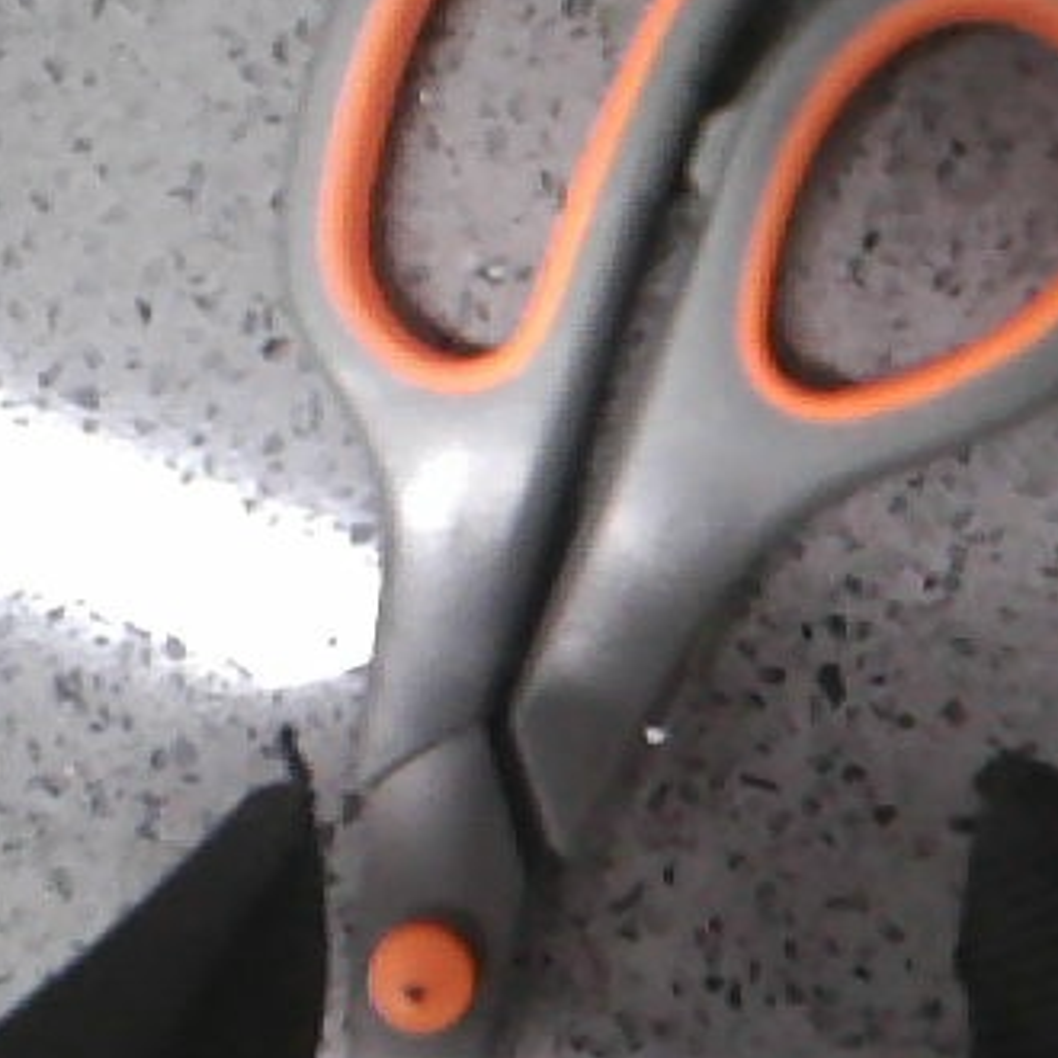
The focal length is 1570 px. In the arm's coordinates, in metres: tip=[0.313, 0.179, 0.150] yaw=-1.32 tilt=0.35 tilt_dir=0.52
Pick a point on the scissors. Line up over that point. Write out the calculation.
Scissors: at (537, 633)
Going straight down, the gripper lands at: (702, 778)
Error right in the picture ≈ -0.013 m
Error up in the picture ≈ 0.016 m
Picture right, in the arm's axes = (cos(yaw), sin(yaw)) = (cos(-1.32), sin(-1.32)) = (0.248, -0.969)
Picture up, in the arm's axes = (-sin(yaw), cos(yaw)) = (0.969, 0.248)
Move = error right · picture right + error up · picture up = -0.013 · (0.248, -0.969) + 0.016 · (0.969, 0.248) = (0.012, 0.017) m
New position = tip + move = (0.313, 0.179) + (0.012, 0.017) = (0.325, 0.196) m
Distance to move = √(0.012² + 0.017²) = 0.021 m
Lined up already (within 0.02 m)? 0.021 ≥ 0.02, so no
